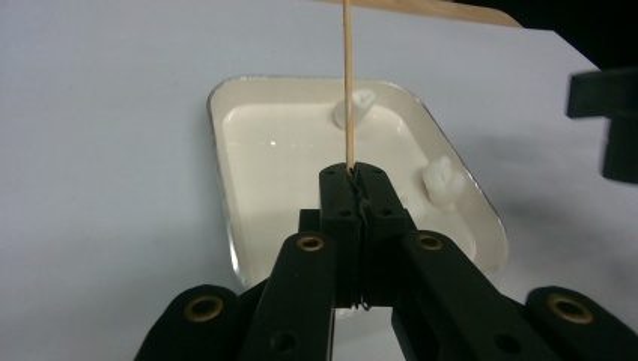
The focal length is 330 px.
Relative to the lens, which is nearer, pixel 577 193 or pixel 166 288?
pixel 166 288

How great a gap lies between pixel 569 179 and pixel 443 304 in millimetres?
280

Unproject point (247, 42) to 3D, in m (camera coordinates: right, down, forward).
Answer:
(-0.057, -0.111, 0.261)

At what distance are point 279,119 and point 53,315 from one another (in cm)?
14.9

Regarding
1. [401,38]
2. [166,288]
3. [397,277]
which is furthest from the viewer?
[401,38]

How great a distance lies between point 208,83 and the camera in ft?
0.72

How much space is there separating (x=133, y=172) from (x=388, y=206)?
14.1cm

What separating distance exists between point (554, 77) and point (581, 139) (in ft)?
0.36

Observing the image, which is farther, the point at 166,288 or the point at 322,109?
the point at 322,109

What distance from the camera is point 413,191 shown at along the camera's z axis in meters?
0.21

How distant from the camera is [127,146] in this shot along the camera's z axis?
0.17 metres

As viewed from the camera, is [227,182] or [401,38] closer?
[227,182]

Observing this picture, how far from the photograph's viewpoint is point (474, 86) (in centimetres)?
31.4

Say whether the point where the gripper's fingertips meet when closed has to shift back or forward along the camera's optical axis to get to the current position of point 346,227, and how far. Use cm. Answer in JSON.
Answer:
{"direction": "back", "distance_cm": 3.5}

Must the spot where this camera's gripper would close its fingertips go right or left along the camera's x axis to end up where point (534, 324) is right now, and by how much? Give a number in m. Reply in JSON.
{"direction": "right", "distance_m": 0.027}

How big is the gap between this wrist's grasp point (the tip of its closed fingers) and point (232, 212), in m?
0.07

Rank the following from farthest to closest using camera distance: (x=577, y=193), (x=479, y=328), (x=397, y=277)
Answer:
(x=577, y=193), (x=397, y=277), (x=479, y=328)

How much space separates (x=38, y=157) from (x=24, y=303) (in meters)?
0.07

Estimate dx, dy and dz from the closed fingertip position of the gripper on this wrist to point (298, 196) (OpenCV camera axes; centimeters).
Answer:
(-2.1, 0.1, 6.9)

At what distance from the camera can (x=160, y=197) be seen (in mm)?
162

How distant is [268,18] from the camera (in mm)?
291

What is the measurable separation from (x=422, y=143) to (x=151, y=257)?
183 millimetres

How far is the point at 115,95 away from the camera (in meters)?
0.19

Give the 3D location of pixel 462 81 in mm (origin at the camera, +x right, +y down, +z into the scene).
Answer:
(138, -95, 313)

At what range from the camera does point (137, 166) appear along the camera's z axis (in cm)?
16.9

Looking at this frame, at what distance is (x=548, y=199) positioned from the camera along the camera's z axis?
242mm

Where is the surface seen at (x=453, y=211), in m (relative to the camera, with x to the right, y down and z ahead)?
(0.085, 0.019, 0.206)
